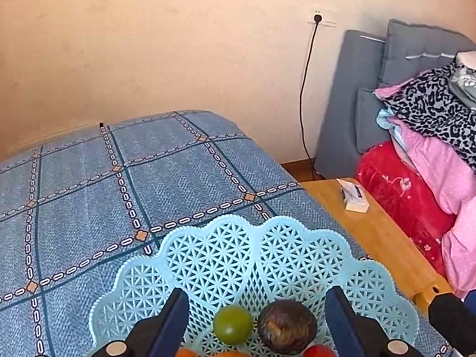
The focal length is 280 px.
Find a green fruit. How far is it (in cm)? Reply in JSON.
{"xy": [232, 321], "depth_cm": 18.6}
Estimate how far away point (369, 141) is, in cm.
130.2
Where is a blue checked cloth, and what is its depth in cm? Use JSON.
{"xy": [36, 266], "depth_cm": 21.6}
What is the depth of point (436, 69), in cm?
111.7
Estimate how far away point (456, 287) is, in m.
0.942
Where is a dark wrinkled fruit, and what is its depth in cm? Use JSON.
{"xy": [286, 326], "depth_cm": 18.8}
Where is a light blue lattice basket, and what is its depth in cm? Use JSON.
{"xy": [230, 261], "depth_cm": 22.1}
